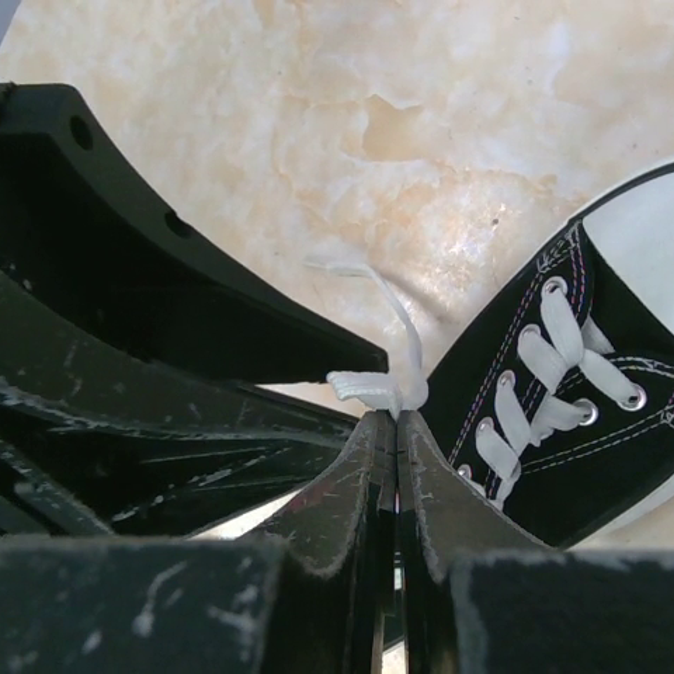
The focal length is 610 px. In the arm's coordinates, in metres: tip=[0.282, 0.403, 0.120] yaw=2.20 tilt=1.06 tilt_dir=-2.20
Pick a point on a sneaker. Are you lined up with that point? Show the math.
Sneaker: pixel (607, 379)
Where the gripper would land if lowered vertically: (482, 421)
Gap right in the picture: about 0.039 m
Gap up in the picture: about 0.013 m
Picture right, in the arm's axes = (cos(yaw), sin(yaw)) = (cos(2.20), sin(2.20)) = (-0.589, 0.808)
Picture up, in the arm's axes = (-sin(yaw), cos(yaw)) = (-0.808, -0.589)
Move = gap right * picture right + gap up * picture up = 0.039 * (-0.589, 0.808) + 0.013 * (-0.808, -0.589) = (-0.033, 0.024) m
New position = tip + move = (0.282, 0.403) + (-0.033, 0.024) = (0.249, 0.427) m
Length of the move = sqrt((-0.033)^2 + 0.024^2) = 0.041 m
Lined up (within 0.02 m)? 0.041 >= 0.02, so no
